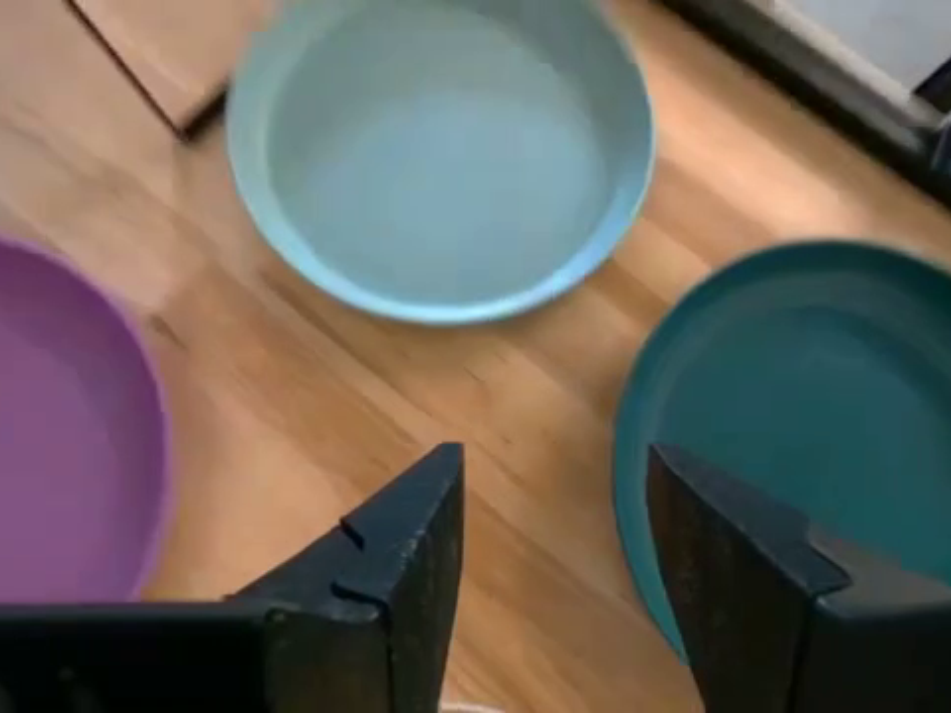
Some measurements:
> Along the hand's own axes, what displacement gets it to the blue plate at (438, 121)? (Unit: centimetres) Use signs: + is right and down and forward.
(-4.1, -5.3, 22.5)
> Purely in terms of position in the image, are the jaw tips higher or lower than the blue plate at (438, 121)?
lower
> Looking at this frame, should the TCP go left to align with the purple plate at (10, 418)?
yes
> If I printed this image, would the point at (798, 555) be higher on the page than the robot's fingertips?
no
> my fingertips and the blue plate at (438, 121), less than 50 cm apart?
yes
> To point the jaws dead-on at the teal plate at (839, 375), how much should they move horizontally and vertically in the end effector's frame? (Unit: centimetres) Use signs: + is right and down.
(13.7, 5.0)
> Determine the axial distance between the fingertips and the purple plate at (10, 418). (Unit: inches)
5.5
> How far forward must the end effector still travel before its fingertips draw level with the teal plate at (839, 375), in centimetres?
16.5
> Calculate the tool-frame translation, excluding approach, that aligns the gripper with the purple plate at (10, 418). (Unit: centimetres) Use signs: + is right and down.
(-21.2, 5.9)
